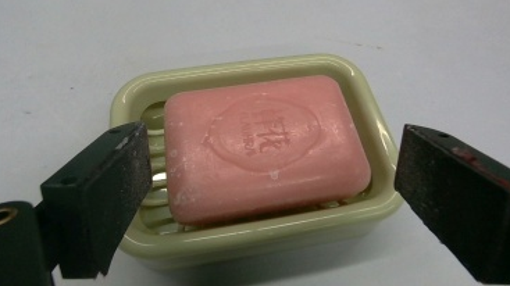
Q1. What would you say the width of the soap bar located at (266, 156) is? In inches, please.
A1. roughly 2.1 in

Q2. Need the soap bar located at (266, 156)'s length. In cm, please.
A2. roughly 7.4 cm

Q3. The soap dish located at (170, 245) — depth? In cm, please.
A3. roughly 10.8 cm

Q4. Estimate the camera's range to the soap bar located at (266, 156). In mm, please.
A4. roughly 112 mm

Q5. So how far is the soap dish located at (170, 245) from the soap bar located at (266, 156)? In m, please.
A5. roughly 0.047 m

